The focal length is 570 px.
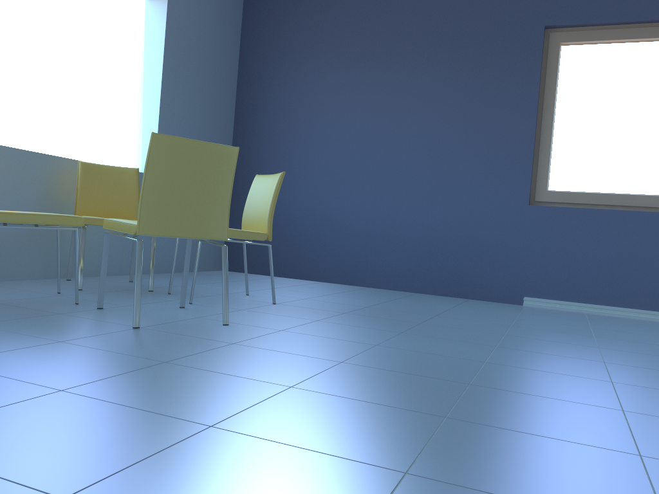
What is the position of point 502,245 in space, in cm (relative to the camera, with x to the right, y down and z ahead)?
(124, -1, 410)

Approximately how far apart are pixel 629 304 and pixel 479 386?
8.85 feet

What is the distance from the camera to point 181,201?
6.97 ft

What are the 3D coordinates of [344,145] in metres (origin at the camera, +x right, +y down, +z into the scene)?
(0.12, -0.82, 4.57)

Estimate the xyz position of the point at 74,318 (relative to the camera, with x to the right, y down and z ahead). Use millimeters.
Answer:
(-949, 267, 2122)

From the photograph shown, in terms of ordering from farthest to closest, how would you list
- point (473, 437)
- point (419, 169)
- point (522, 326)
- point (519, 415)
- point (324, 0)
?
point (324, 0)
point (419, 169)
point (522, 326)
point (519, 415)
point (473, 437)

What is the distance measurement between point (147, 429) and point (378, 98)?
3.79m

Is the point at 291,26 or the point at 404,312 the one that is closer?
the point at 404,312

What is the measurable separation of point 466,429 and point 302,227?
357 centimetres

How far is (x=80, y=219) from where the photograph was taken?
2.44m

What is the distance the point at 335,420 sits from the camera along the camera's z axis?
3.93ft

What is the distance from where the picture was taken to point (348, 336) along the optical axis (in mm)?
2230

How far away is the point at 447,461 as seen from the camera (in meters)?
1.02

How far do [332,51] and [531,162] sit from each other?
1816mm

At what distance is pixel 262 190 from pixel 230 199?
0.88m

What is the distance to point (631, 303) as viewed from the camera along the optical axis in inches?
149

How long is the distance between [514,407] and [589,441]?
0.76 feet

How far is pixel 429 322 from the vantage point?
2794 millimetres

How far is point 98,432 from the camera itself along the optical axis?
1026 millimetres

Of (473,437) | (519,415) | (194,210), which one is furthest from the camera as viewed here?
(194,210)

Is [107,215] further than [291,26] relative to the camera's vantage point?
No

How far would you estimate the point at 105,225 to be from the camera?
2.34m

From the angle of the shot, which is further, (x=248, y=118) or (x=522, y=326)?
(x=248, y=118)
